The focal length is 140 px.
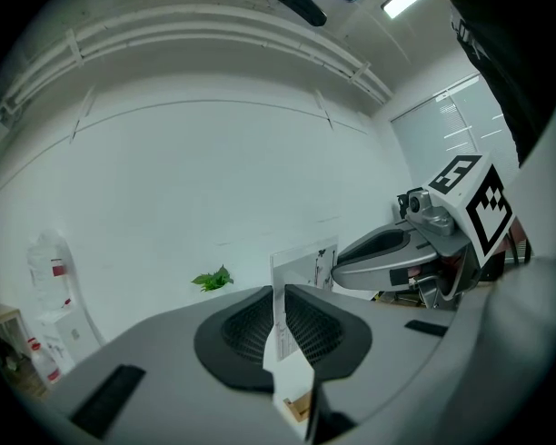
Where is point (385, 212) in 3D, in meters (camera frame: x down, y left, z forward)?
(-0.121, -1.277, 1.393)

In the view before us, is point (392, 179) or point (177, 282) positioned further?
point (392, 179)

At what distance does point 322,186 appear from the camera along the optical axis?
1.044 metres

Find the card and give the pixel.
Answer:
[303, 266]

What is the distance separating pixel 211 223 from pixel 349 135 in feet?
5.505

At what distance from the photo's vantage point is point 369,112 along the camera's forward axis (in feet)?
5.551

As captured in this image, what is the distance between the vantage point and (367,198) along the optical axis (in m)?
1.272

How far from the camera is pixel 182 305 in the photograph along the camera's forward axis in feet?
1.926

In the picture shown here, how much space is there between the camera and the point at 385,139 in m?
1.664

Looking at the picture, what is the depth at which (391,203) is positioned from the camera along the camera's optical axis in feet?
4.850

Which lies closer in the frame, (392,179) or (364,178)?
(364,178)

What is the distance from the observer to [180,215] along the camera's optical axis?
65.5 centimetres

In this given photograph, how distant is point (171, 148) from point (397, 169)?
2.753 m

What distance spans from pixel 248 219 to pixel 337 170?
0.913m

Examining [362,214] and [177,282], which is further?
[362,214]

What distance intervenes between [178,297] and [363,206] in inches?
64.05

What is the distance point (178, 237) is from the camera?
638 mm

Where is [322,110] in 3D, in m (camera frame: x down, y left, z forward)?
(-1.223, -0.497, 1.211)
